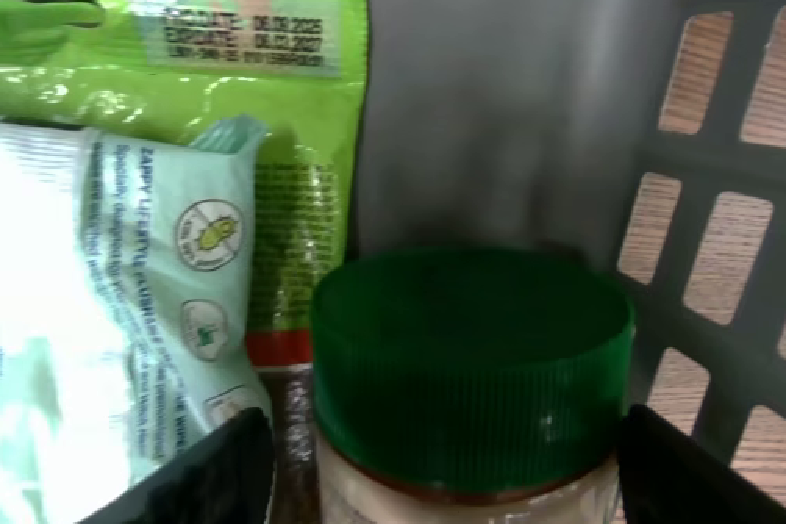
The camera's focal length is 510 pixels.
### Drawing a vertical divider line midway between the pale blue packet at (100, 374) and the round green lid, which side of it is the round green lid on, left or right?
Right

### If I tell the robot to shift its gripper rightward in the camera frame, will that help it reach the pale blue packet at (100, 374)?
No

### If something struck the green pouch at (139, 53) on its right as seen in the photo, would the green pouch move toward the edge or the middle of the frame?
The edge

### Would a small pan to the right move the green pouch closer to the edge of the picture?
Yes

